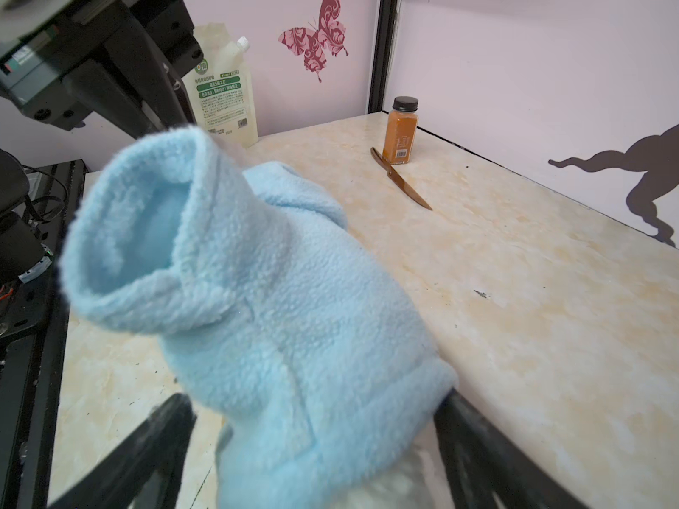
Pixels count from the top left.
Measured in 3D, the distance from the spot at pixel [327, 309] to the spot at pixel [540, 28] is 656 mm.
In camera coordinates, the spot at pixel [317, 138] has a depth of 638 mm.
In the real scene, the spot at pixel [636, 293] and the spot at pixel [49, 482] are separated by 579 mm, point to point.
